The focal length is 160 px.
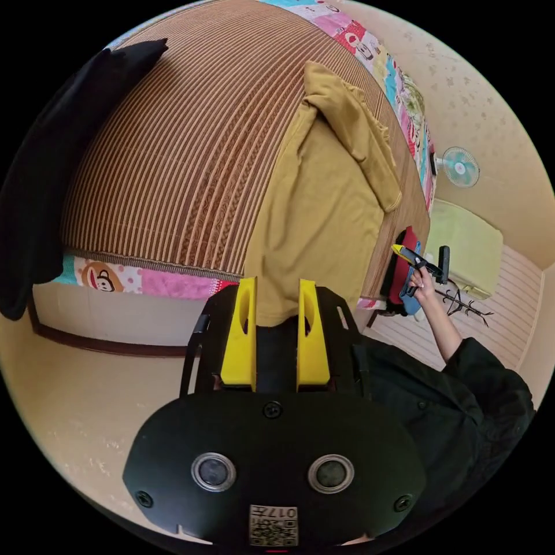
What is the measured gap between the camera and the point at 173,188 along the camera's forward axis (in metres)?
0.181

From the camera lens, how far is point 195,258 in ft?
0.794

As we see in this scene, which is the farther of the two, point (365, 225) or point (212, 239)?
point (365, 225)

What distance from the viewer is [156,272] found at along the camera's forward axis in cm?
21.2

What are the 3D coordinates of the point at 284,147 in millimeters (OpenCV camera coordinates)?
(5, -250, 242)

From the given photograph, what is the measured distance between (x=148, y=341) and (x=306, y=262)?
1210 millimetres

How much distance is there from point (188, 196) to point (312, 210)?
242 mm

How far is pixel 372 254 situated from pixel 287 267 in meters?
0.406

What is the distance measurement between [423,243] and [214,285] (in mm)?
1596

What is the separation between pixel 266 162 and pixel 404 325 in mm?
3009

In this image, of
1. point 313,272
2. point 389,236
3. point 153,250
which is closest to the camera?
point 153,250

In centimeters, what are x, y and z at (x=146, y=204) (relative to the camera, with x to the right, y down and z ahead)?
(-19.3, -11.1, 16.8)

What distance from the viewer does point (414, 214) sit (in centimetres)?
74.4

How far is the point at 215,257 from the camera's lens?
0.261 m

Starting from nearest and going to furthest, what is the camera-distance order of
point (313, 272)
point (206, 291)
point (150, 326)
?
point (206, 291)
point (313, 272)
point (150, 326)

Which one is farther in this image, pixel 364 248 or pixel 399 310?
pixel 399 310

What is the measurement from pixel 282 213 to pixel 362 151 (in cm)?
32.6

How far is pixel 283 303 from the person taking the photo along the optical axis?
0.342m

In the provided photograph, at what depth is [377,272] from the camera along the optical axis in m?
0.635

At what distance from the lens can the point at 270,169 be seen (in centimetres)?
24.9

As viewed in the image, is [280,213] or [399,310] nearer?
[280,213]

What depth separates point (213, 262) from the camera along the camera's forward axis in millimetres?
262

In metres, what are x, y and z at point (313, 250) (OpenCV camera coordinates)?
(0.072, -0.072, 0.361)
